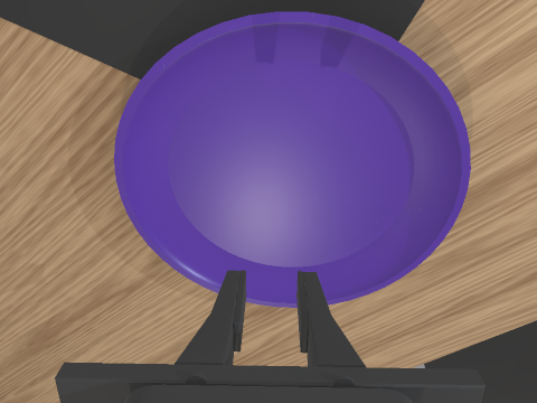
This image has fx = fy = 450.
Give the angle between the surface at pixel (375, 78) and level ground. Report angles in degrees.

21 deg.

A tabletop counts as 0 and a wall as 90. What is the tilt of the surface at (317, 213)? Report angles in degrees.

0 deg.

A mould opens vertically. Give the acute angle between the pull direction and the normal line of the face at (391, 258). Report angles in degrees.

28 deg.

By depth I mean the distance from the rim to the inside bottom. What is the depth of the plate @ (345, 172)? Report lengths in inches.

0.4 inches.

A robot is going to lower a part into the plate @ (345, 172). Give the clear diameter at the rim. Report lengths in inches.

6.1 inches.

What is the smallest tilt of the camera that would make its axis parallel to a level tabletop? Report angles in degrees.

53 deg.

